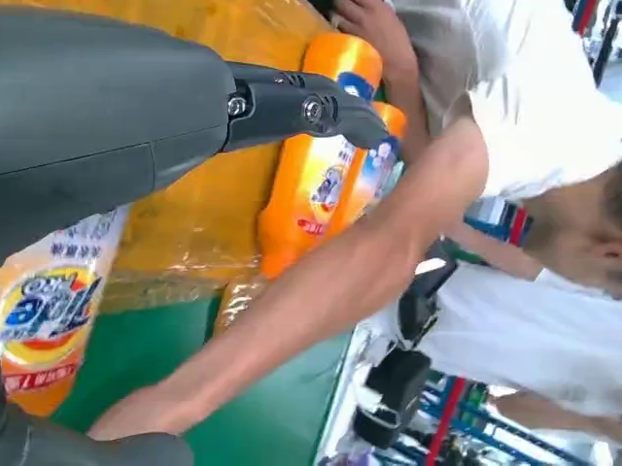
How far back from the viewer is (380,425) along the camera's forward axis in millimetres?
951

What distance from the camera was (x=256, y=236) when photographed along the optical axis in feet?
1.530

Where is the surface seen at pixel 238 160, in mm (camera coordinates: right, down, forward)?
(-71, -71, 404)

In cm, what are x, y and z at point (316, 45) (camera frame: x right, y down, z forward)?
(0.5, -19.6, 43.4)

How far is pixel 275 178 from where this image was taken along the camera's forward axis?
1.511 feet

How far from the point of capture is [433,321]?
1.164 m

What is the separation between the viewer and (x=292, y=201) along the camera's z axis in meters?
0.419

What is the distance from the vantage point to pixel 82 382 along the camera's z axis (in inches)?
12.88

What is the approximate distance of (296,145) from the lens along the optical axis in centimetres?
40.9

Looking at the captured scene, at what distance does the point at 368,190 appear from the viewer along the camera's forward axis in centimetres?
56.0

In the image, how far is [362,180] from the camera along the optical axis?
54.1cm
